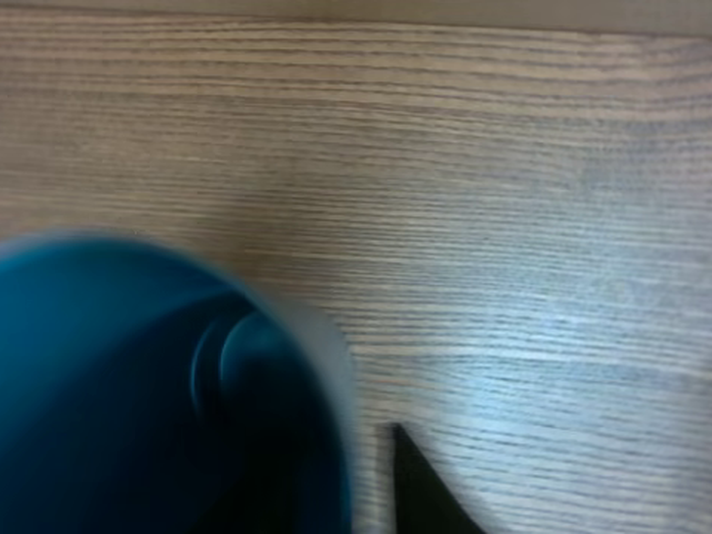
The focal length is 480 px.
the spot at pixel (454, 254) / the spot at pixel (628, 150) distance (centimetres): 10
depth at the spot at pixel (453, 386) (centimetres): 23
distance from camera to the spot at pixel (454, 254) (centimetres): 24
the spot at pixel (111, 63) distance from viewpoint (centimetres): 27
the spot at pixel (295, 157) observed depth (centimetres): 25
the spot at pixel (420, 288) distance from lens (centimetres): 24
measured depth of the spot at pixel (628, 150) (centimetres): 24
